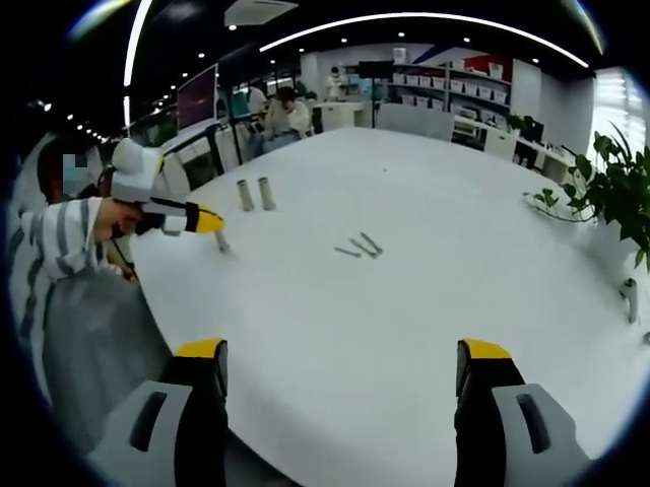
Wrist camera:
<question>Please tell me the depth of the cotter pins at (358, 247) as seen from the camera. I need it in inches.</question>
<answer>Approximately 12.4 inches.</answer>
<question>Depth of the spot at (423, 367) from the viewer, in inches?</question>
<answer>Looks like 6.8 inches.</answer>
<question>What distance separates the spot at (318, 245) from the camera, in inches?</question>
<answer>It's roughly 12.7 inches from the lens.</answer>
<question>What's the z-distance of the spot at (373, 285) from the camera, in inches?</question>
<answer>About 10.2 inches from the camera.</answer>
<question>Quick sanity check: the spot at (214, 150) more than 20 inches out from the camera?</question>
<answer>yes</answer>
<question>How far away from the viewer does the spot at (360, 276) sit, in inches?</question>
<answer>About 10.6 inches from the camera.</answer>
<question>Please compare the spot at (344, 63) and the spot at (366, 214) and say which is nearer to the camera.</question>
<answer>I'd say the spot at (366, 214).</answer>
